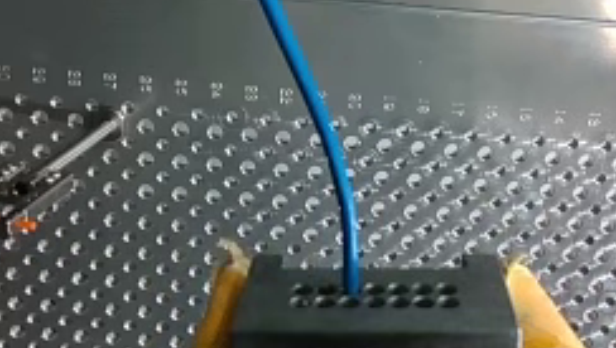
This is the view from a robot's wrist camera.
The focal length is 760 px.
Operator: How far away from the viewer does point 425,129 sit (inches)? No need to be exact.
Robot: From the lens, point 425,129 is about 17 in away.
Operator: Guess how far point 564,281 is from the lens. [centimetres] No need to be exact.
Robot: Measured from the camera, point 564,281 is 47 cm away.
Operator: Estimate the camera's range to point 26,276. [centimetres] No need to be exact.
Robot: From the lens, point 26,276 is about 48 cm away.
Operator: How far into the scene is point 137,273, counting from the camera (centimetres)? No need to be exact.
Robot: From where the picture was taken, point 137,273 is about 48 cm away.
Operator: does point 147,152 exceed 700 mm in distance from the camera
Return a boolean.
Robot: False
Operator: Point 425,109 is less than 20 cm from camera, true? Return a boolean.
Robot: False
